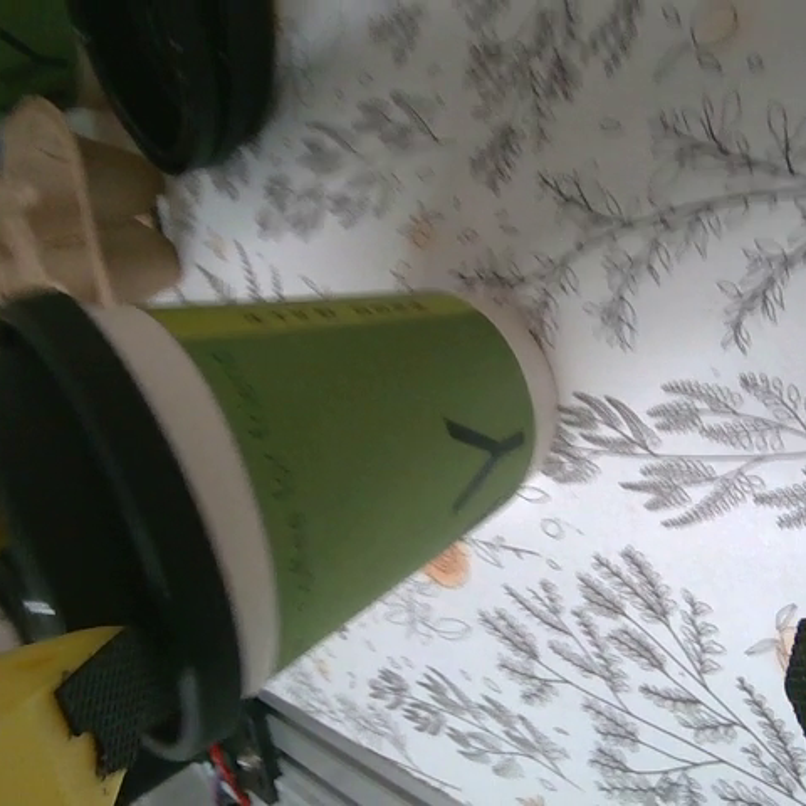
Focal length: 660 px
TCP approach offset of the green paper cup at pixel column 345, row 435 (centimeters): 3.4
Camera frame vertical offset sign from the gripper axis for the green paper cup at pixel column 345, row 435: up
the green paper cup at pixel column 345, row 435 horizontal side vs hand: left
